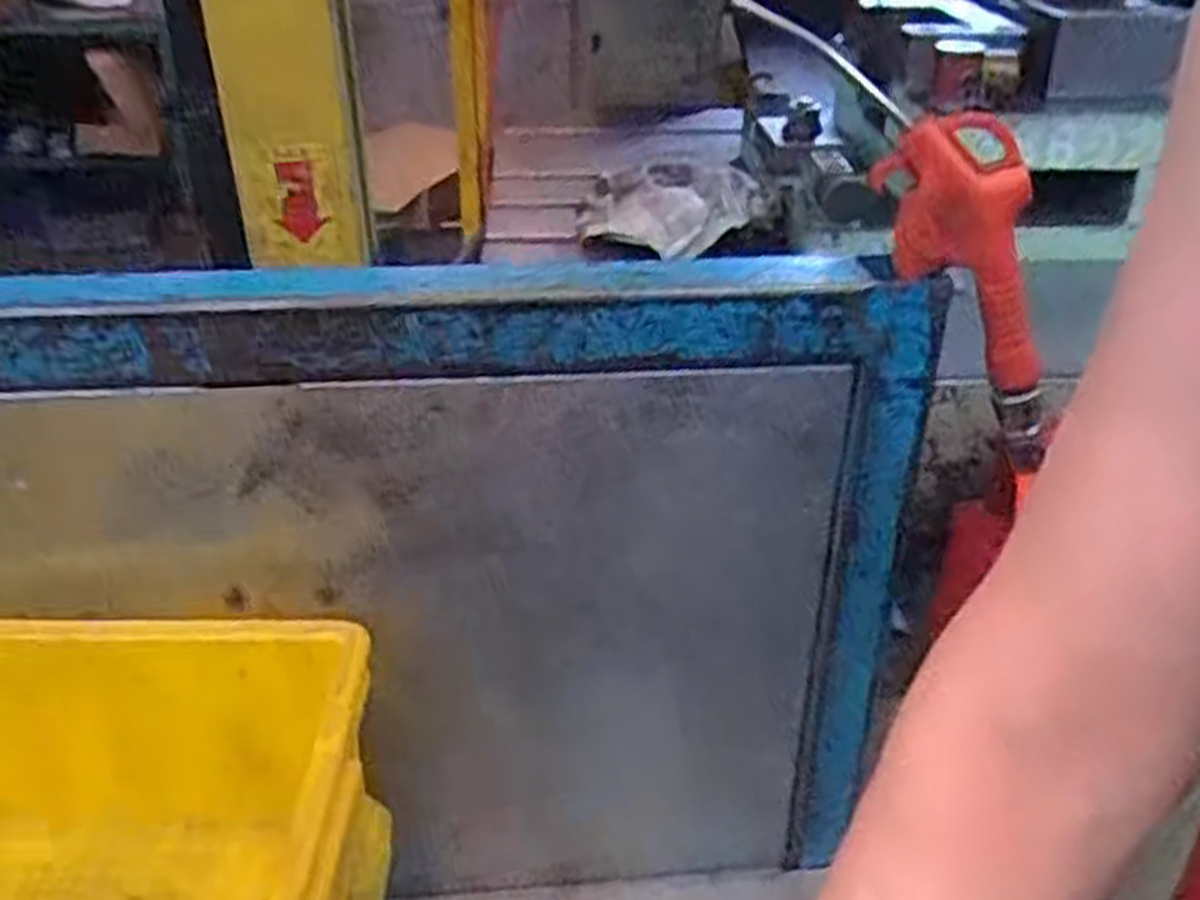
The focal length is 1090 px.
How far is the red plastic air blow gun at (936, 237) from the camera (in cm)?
52.7
